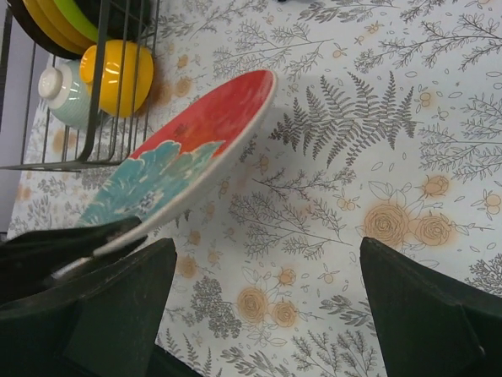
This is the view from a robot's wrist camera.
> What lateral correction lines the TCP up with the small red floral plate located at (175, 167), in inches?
3.1in left.
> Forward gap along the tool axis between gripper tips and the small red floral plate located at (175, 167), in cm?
Around 12.2cm.
